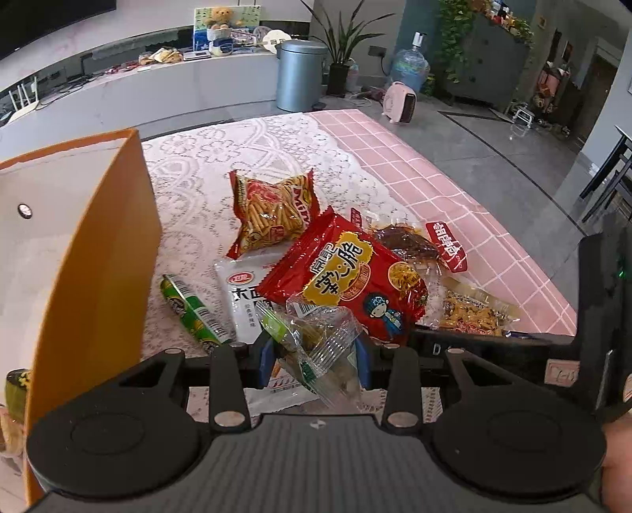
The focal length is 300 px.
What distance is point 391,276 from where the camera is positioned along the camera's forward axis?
225 mm

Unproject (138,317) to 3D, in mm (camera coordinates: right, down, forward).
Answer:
(-142, 41, 202)

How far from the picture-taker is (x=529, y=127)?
8.672 ft

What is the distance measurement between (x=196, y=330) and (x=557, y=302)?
42.2 centimetres

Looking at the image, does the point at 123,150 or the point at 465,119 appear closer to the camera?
the point at 123,150

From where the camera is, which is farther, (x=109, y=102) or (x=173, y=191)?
(x=109, y=102)

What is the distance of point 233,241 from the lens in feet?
0.925

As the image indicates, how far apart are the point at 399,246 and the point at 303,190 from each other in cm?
10.5

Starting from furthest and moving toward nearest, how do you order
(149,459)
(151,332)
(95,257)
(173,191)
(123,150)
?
(173,191)
(151,332)
(123,150)
(95,257)
(149,459)

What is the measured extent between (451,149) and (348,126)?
4.293 ft

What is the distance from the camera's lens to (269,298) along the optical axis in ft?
0.737

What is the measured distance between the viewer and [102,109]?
1.062 m

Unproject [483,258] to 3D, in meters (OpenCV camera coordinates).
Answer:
(0.205, -0.008, 0.324)

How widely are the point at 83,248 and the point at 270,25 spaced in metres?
1.951

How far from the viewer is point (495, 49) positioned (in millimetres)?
1839

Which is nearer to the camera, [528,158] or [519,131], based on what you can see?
[528,158]

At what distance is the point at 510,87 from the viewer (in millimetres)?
2335

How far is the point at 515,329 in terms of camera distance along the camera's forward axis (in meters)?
0.266

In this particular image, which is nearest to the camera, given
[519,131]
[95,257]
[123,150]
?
[95,257]

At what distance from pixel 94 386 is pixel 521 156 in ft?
8.434

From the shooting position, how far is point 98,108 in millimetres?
1042

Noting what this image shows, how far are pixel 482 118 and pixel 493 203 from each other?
5.282 feet

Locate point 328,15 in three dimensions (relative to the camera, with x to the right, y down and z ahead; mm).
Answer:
(79, -1657, 1446)
